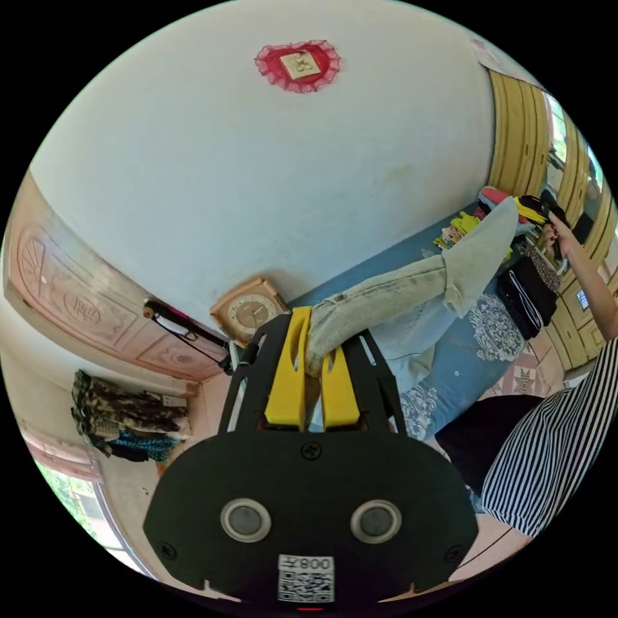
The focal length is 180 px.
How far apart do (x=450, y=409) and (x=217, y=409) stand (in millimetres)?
2315

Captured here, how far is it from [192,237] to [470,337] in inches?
59.97

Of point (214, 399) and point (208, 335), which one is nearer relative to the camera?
point (208, 335)

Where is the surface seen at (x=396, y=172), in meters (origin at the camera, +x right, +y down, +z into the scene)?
(0.452, -0.757, 0.723)

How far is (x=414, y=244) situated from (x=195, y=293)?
1521 millimetres

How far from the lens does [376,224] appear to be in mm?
1012

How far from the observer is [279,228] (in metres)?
0.81

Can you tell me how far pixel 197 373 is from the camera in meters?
1.88

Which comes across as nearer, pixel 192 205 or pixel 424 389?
pixel 192 205

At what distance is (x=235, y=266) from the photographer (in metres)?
0.88

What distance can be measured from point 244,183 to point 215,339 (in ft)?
3.65

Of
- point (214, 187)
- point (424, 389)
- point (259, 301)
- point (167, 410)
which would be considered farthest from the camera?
point (167, 410)

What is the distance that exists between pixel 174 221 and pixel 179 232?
5.3 centimetres

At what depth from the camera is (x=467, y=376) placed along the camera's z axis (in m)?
0.71

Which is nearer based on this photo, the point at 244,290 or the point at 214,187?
the point at 214,187

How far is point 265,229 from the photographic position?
2.574 feet

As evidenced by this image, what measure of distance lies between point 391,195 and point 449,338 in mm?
884

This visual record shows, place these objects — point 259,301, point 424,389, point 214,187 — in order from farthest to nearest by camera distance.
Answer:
point 259,301
point 424,389
point 214,187

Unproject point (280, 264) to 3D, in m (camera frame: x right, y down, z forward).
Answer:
(-0.180, -0.286, 1.003)

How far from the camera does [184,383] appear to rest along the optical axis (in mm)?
1900

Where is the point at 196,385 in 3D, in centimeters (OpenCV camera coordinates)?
(-158.7, 97.4, 206.2)

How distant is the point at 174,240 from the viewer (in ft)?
2.03

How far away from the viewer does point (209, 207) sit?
587 millimetres
